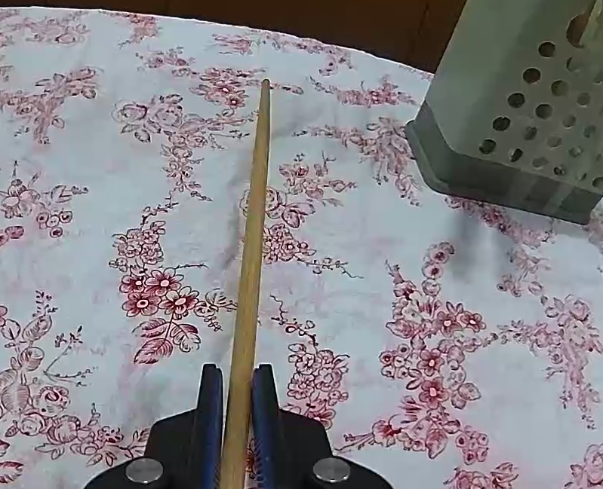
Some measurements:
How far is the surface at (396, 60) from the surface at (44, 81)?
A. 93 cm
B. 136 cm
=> B.
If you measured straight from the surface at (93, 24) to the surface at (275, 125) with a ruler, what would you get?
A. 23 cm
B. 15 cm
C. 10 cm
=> B.
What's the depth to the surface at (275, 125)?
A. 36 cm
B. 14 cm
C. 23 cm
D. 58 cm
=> C.
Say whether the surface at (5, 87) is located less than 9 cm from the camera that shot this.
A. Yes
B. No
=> B.
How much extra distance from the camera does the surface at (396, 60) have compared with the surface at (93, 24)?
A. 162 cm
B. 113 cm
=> B.
